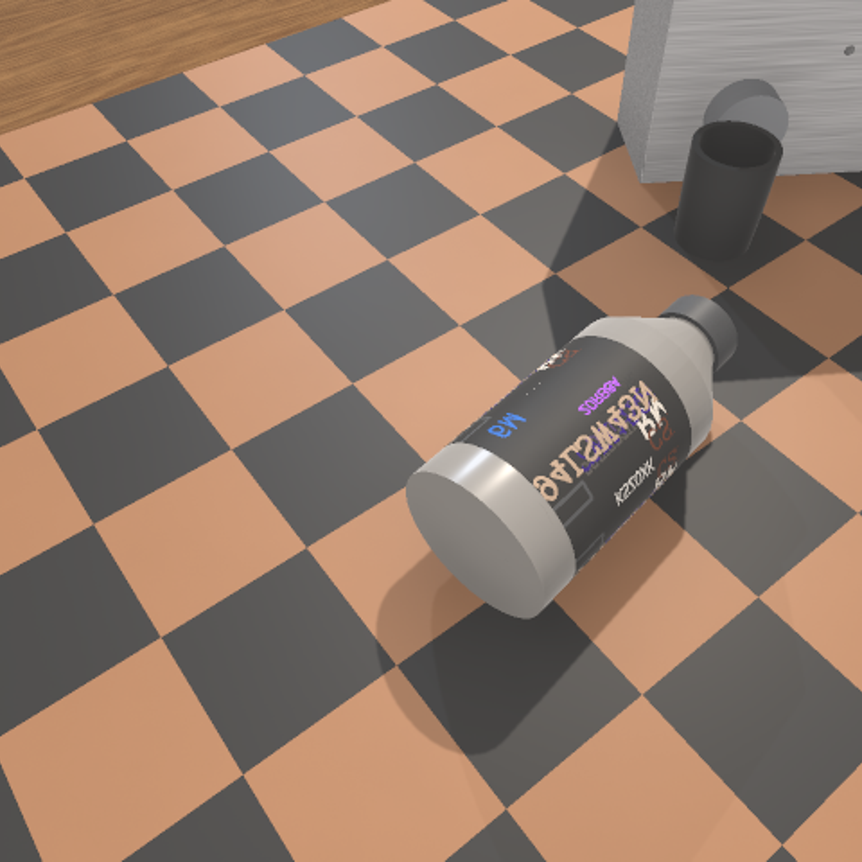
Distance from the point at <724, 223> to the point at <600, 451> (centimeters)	17.1
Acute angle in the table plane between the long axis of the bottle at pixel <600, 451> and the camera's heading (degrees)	46
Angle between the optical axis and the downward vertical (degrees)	39
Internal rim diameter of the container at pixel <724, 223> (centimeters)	3.3
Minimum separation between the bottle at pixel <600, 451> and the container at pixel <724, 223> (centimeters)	7.1
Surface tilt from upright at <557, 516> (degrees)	46
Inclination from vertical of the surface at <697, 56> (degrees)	0
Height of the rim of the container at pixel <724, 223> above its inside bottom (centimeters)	4.1
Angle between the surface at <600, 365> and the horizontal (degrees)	7
